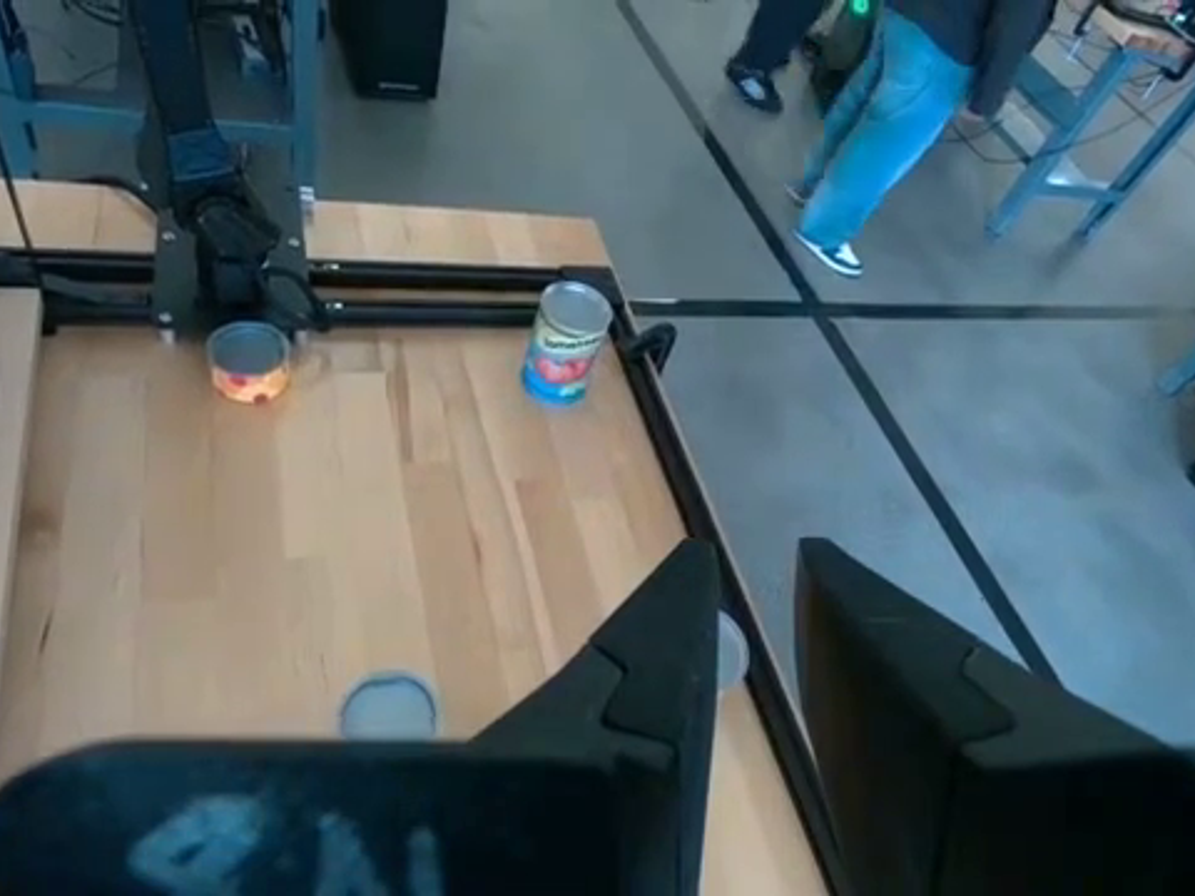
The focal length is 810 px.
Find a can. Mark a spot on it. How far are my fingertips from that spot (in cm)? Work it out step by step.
Where the fingertips would meet: at (742, 580), depth: about 10.9 cm
Can: at (573, 307), depth: about 74.9 cm
Ahead = object depth - fingertip depth = 74.9 - 10.9 = 64.0 cm
Right of the fingertips: about -9.4 cm
Down from the fingertips: about -14.4 cm
Distance = sqrt(ahead^2 + right^2 + down^2) = sqrt(64.0^2 + (-9.4)^2 + (-14.4)^2) = 66.3 cm
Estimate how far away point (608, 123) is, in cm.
289.6
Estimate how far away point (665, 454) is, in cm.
79.4
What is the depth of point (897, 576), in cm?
196.2
